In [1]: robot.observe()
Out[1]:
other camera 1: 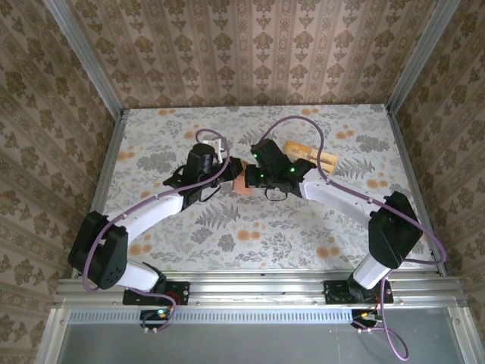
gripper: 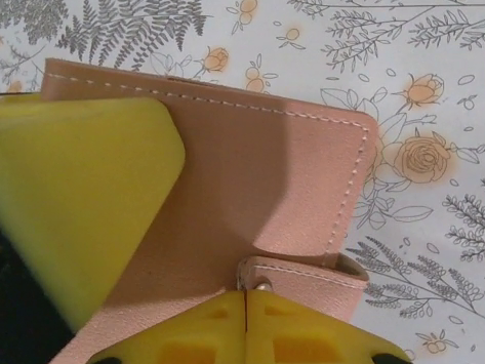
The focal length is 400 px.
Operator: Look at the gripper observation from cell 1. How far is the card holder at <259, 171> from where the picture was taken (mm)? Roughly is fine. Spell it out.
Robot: Ninety-three millimetres
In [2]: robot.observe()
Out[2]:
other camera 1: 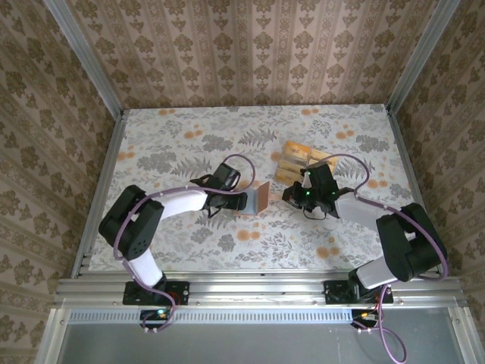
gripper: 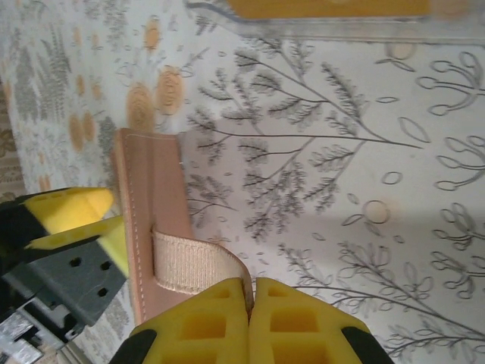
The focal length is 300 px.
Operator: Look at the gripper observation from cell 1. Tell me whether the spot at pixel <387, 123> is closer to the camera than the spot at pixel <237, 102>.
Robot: Nope
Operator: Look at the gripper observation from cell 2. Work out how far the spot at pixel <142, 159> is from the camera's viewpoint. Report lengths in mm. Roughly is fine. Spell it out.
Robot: One hundred fifty millimetres
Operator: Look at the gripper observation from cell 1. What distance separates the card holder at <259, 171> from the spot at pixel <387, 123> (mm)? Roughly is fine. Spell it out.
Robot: One hundred sixty-three millimetres
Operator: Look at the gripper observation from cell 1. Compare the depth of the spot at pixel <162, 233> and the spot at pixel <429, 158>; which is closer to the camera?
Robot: The spot at pixel <162, 233>
